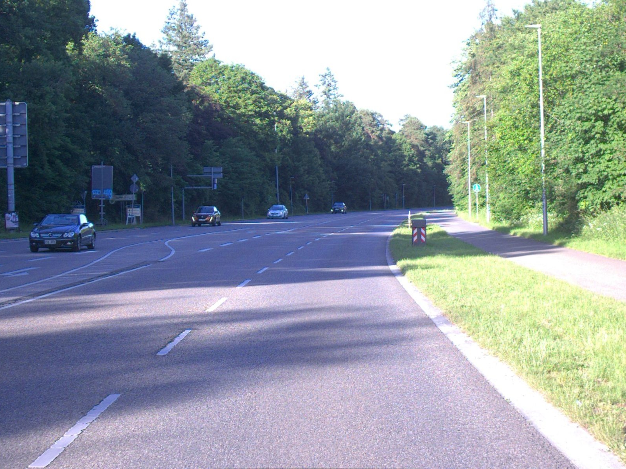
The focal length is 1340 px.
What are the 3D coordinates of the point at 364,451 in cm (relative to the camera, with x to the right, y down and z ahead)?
(34, 141, 873)

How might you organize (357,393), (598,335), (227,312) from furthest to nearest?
1. (227,312)
2. (598,335)
3. (357,393)

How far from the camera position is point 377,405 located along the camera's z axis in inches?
423

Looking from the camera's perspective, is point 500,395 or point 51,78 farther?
point 51,78

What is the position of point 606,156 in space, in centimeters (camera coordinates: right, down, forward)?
(1018, -269, 4660)

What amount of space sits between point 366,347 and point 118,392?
4480 millimetres

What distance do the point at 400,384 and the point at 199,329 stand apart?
18.0 ft

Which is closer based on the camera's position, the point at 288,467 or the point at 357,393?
the point at 288,467

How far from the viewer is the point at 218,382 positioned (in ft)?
39.5

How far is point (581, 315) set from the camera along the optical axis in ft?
60.4

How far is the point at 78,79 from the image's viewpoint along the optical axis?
76.7m

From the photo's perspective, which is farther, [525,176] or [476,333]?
[525,176]

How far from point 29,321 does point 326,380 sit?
283 inches

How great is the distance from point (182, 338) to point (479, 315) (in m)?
4.81

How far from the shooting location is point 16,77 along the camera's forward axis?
74951 millimetres

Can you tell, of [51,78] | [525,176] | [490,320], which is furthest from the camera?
[51,78]

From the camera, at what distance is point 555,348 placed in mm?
14214

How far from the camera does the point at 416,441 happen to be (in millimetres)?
9210

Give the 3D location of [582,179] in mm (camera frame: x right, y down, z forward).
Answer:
(9882, -2019, 49257)

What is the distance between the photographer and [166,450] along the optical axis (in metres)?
8.66

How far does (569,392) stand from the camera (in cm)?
1113

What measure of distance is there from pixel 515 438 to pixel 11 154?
193 ft

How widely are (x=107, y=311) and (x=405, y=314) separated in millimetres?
4395
